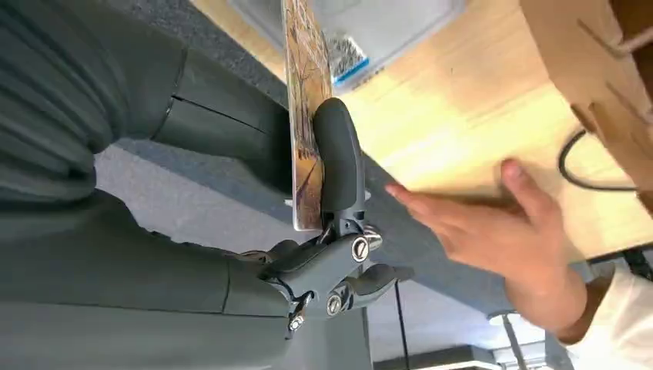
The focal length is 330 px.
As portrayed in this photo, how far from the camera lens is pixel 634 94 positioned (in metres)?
0.105

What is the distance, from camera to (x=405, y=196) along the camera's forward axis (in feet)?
0.996

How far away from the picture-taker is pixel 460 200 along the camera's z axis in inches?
12.64

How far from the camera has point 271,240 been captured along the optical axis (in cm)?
193.9

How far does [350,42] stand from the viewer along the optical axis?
149mm
